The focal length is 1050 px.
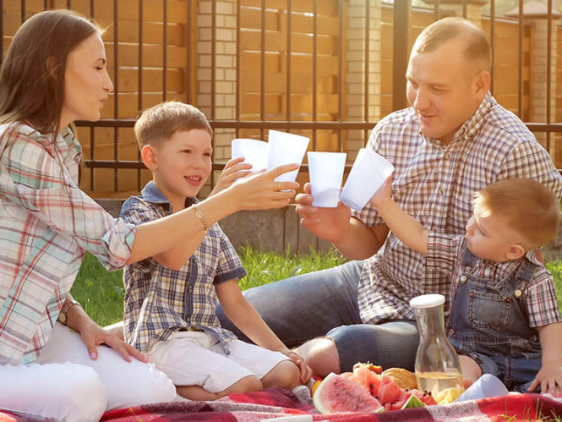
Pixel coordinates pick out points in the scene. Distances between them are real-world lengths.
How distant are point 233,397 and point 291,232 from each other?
140 inches

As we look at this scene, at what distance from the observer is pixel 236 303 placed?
3793 mm

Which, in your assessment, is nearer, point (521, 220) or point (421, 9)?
point (521, 220)

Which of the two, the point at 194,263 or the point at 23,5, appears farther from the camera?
the point at 23,5

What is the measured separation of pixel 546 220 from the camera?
3380 millimetres

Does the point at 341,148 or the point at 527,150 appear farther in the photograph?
the point at 341,148

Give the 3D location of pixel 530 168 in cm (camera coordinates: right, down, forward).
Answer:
(87, -15, 366)

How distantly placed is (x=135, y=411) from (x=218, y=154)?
271 inches

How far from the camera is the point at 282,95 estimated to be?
1161 centimetres

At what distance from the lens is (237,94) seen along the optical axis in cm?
736

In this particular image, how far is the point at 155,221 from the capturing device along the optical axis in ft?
10.5

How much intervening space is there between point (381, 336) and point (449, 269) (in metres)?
0.34

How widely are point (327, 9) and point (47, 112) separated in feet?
32.1

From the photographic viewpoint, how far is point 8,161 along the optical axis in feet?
10.2

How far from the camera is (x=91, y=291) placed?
5536 millimetres

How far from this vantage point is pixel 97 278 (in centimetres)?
587

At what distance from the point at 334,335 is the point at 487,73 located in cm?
108

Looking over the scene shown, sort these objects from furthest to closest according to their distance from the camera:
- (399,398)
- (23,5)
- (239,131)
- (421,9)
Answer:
(421,9)
(239,131)
(23,5)
(399,398)

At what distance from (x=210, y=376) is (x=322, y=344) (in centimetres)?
46

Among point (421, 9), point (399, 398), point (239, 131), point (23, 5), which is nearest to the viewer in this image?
point (399, 398)

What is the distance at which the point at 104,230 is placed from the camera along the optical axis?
3.13 m

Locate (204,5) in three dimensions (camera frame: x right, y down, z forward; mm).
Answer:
(-747, -2018, 10292)

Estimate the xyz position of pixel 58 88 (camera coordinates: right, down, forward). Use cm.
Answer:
(-69, -38, 323)
